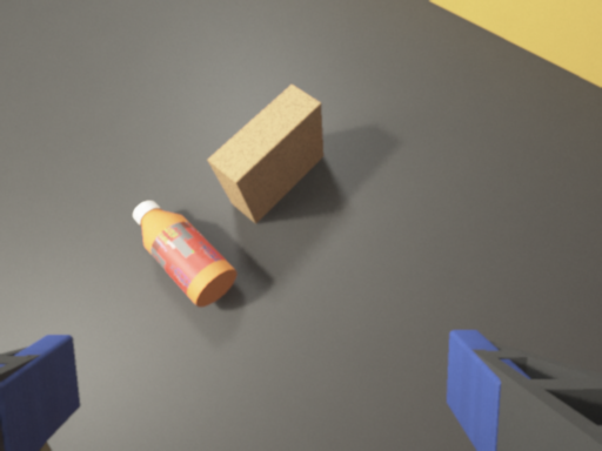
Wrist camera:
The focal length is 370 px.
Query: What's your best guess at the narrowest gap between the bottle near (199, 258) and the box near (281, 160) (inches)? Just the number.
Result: 2
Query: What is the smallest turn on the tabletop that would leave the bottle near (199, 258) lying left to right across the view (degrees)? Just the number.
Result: 45
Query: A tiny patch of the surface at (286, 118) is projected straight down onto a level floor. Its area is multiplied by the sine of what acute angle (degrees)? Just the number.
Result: 90
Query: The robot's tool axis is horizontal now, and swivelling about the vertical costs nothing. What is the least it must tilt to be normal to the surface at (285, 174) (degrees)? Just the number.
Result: 0
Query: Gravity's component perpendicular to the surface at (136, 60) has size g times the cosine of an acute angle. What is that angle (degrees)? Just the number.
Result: 0
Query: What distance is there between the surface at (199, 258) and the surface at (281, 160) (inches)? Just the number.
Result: 5
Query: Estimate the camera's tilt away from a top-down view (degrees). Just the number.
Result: 24
